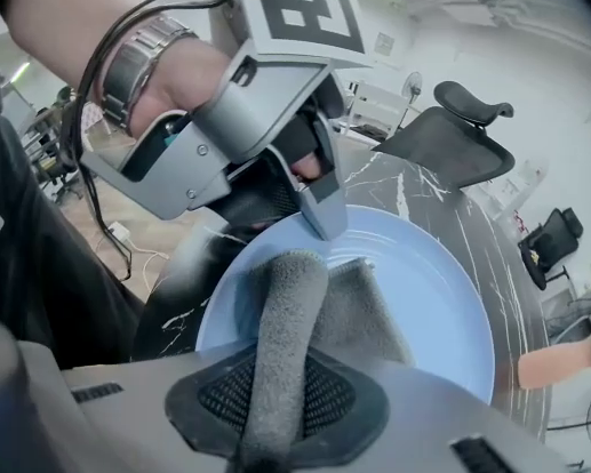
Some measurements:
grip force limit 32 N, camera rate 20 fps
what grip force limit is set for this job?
The grip force limit is 32 N.
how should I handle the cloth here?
Pinch it firmly and lift it slowly straight up so it doesn't drag the plate along.
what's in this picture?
A gripper camera view of a grey cloth on a light-blue plate, with a second hand-worn gripper reaching in from above.
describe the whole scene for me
A blue plate with a grey cloth on it sits on a dark, white-veined tabletop. Part of the cloth is up against the near gripper's black pad, and a person wearing a metal watch holds another gripper over the plate. Black office chairs and white walls are visible in the background.
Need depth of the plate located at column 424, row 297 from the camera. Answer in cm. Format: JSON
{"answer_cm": 14.7}
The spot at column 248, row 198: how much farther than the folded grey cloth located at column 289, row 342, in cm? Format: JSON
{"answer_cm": 5.9}
